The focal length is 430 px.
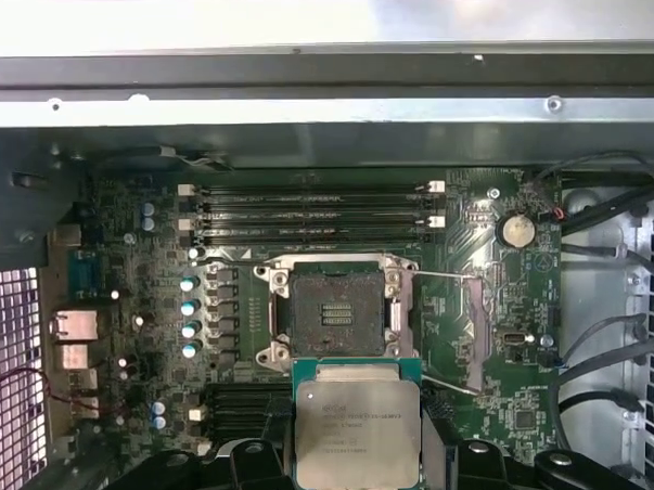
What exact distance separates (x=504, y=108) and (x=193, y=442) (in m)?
0.26

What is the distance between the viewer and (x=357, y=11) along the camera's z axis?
28.7 centimetres

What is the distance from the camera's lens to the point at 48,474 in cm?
23.6

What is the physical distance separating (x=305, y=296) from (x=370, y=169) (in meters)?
0.09

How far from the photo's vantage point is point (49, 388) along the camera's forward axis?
0.24 m

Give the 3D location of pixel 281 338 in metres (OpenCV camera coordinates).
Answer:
(-0.029, 0.059, 0.271)

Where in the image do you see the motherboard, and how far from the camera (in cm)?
(150, 255), 27.2 cm

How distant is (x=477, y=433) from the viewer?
27.6cm

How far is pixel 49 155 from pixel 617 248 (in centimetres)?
33.7

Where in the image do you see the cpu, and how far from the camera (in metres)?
(359, 435), 0.147 metres

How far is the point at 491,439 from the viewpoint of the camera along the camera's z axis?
27.6 cm

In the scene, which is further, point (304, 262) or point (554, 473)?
point (304, 262)

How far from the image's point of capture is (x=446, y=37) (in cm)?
28.8

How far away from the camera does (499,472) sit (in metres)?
0.10

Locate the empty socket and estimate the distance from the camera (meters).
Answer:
[336, 308], 0.270 meters

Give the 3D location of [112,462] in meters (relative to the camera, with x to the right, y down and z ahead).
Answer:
(-0.137, 0.139, 0.271)

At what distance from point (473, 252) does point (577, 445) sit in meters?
0.16

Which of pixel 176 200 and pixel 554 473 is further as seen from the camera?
pixel 176 200

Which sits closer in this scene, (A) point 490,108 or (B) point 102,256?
(A) point 490,108

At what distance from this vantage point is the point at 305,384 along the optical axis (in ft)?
0.48
